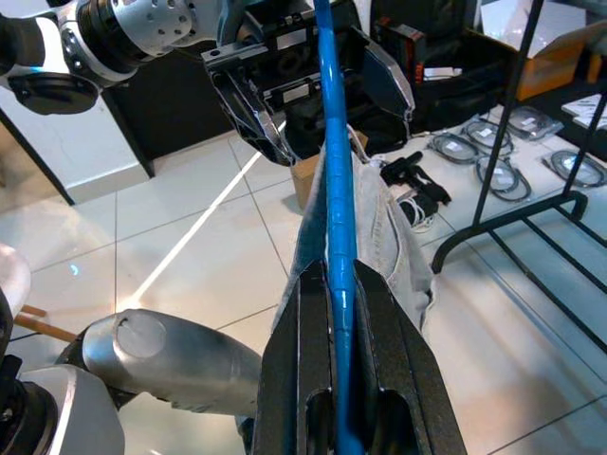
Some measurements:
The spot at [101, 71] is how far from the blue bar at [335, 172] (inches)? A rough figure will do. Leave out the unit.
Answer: 11
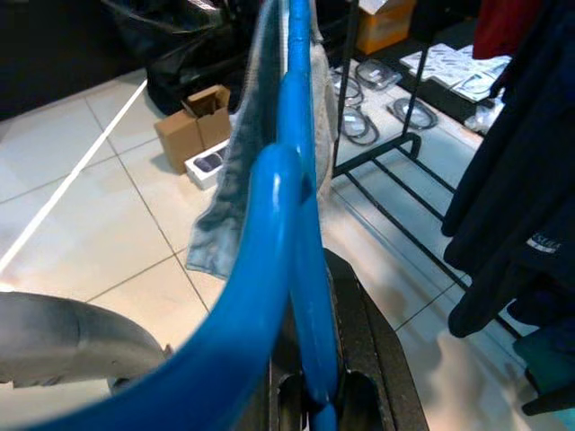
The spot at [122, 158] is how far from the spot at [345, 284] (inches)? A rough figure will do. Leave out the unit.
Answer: 61
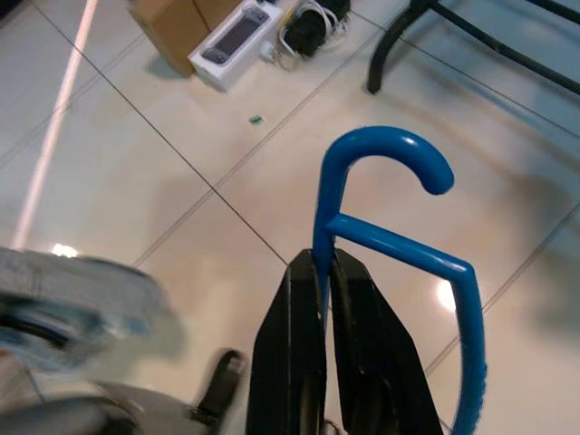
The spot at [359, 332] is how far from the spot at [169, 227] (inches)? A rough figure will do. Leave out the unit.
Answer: 33
